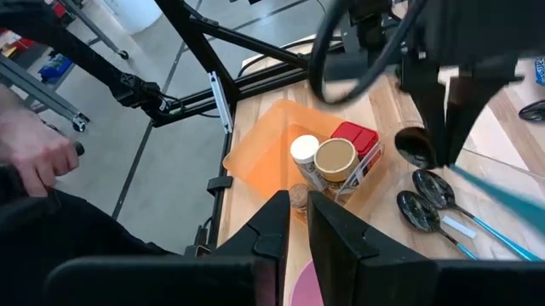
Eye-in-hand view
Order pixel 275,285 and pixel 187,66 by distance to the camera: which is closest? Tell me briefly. Looks like pixel 275,285.
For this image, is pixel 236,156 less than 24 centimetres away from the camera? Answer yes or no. no
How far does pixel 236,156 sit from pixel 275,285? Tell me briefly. Just about 49.5 centimetres.
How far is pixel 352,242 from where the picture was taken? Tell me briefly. Somewhere near 6.5 centimetres.
